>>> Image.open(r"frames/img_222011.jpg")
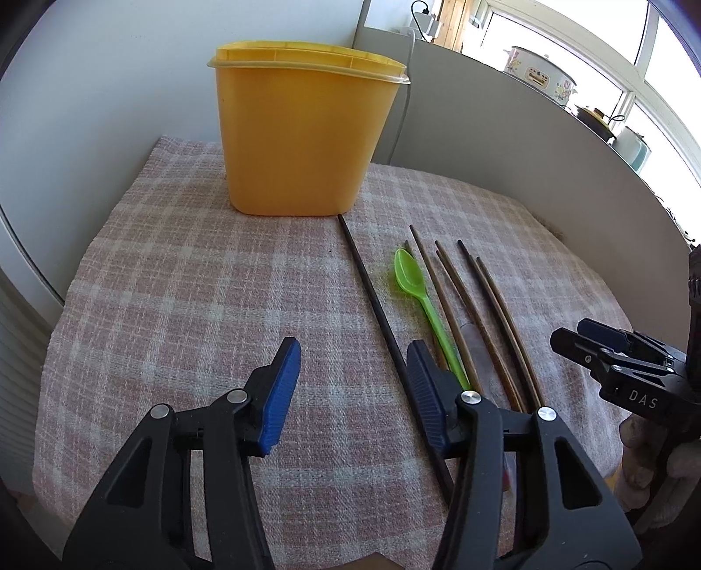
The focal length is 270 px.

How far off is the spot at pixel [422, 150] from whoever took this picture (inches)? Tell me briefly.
Somewhere near 17.8 inches.
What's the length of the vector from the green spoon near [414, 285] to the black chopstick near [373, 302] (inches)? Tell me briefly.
Around 1.4 inches, point to point.
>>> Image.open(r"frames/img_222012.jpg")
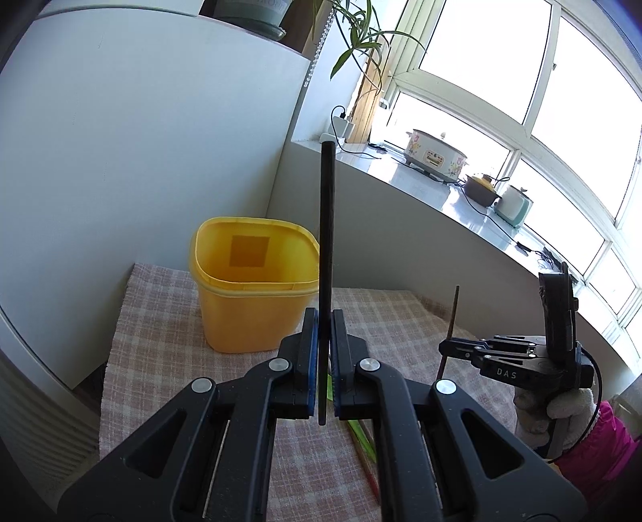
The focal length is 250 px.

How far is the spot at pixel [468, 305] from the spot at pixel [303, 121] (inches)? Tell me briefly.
About 22.7 inches apart.
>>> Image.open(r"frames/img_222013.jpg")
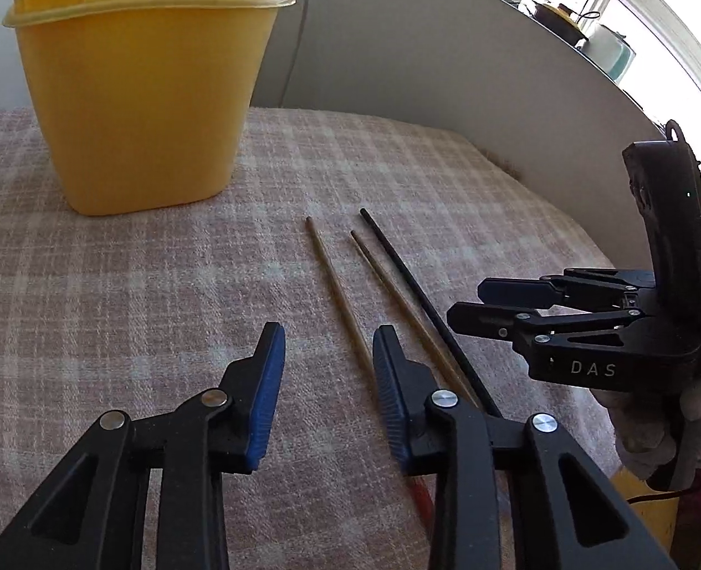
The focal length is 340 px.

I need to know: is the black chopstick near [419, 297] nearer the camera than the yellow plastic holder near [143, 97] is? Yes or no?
No.
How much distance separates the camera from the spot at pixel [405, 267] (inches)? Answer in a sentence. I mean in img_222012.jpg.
It's about 20.9 inches away.
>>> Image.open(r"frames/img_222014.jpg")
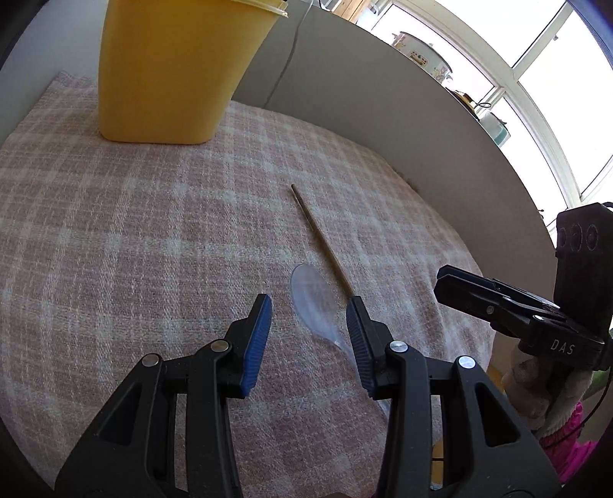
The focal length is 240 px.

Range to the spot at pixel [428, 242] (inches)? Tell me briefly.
About 12.0 inches.
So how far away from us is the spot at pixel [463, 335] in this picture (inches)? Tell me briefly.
About 9.3 inches.
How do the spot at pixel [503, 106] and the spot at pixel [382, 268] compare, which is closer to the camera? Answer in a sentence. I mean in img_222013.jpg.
Pretty sure it's the spot at pixel [382, 268].
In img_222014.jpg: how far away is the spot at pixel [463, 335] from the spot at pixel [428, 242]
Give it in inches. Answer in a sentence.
My estimate is 5.5 inches.
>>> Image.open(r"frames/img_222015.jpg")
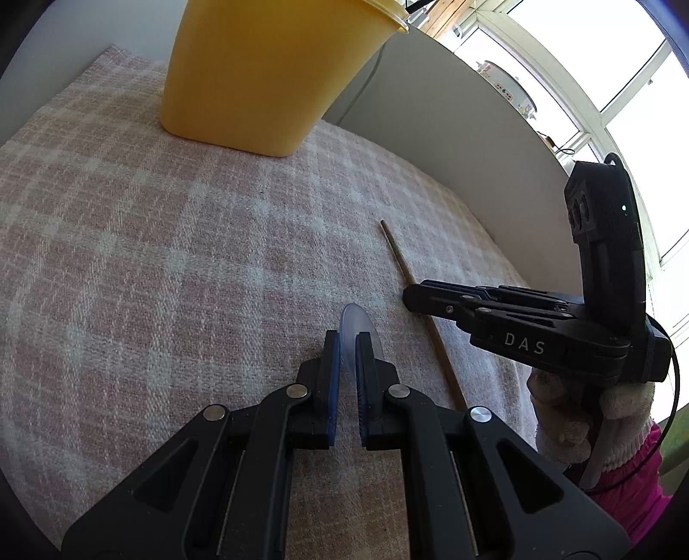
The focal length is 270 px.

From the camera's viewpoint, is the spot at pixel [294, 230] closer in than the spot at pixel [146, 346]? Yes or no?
No.
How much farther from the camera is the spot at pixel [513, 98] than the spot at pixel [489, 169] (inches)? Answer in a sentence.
I'd say 7.8 inches.
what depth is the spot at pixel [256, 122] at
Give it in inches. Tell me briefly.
Close to 6.1 inches.
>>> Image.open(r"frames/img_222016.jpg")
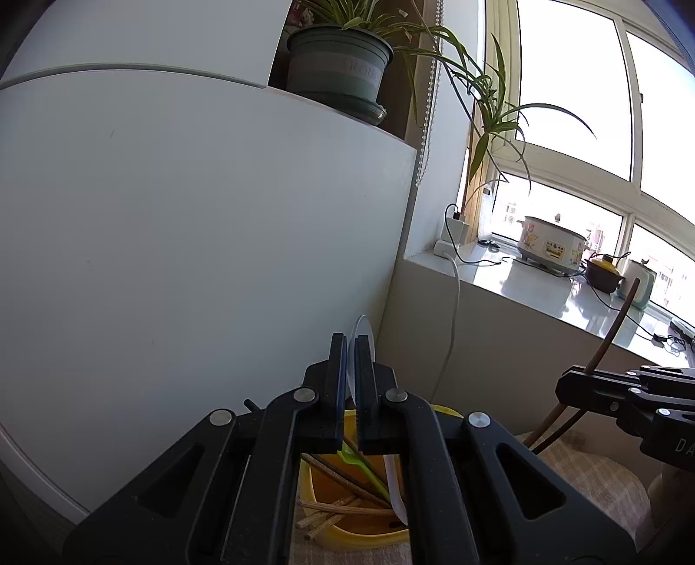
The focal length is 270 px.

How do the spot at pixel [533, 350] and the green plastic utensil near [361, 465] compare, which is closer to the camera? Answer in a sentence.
That's the green plastic utensil near [361, 465].
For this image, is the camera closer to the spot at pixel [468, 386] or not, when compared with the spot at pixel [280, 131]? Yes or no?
No.
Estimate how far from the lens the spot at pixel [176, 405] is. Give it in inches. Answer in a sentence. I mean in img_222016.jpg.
That's 8.1 inches.
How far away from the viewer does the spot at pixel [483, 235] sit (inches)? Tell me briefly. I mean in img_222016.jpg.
Looks like 37.0 inches.
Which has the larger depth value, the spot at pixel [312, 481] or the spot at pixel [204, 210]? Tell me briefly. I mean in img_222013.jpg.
The spot at pixel [204, 210], I'd say.
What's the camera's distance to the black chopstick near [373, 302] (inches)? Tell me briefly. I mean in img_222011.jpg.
Somewhere near 7.4 inches.
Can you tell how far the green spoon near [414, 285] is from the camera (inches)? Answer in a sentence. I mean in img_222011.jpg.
Its depth is about 7.7 inches.
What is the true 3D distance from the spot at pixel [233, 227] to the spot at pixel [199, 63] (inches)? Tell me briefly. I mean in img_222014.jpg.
Approximately 5.0 inches.
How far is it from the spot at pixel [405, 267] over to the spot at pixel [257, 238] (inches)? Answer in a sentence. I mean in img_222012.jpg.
The distance is about 14.0 inches.
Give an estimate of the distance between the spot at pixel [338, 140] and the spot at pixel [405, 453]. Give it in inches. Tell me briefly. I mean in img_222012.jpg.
Just about 26.0 inches.
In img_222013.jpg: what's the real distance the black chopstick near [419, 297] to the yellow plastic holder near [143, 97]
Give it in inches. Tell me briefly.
Somewhere around 7.6 inches.
